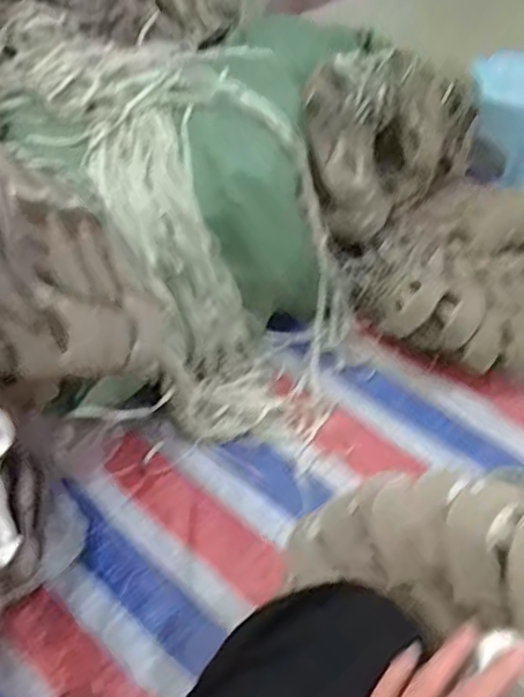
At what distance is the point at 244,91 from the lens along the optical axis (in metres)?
0.94

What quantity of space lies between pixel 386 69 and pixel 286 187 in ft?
0.90

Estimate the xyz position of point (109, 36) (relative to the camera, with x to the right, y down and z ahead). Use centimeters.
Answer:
(-25.7, -52.5, 114.2)

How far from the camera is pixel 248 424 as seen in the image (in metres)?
1.04

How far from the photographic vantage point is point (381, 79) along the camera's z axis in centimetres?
104.7

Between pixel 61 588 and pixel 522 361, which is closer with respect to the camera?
pixel 61 588

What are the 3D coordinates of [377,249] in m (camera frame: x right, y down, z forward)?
(0.196, -0.169, 1.151)

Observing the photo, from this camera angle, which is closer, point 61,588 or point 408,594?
point 408,594

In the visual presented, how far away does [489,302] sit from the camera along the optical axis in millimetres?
1008

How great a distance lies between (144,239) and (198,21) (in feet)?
1.88

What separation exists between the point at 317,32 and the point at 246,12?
0.861 ft

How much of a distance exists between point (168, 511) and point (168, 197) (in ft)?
1.43

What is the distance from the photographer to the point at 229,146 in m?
0.92

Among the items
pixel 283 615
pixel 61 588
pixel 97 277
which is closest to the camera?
pixel 283 615

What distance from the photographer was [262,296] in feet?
3.34

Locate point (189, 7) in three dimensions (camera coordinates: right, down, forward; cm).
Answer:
(-13.0, -61.0, 121.1)

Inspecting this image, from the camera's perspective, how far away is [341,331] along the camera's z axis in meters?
1.18

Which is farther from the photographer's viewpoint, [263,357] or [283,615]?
[263,357]

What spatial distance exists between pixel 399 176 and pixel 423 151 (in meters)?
0.05

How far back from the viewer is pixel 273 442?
1.03 m

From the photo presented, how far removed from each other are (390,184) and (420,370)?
31.3 centimetres

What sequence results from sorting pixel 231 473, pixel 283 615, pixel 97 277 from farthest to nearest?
pixel 231 473 > pixel 97 277 > pixel 283 615

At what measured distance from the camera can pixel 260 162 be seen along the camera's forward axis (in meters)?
0.94
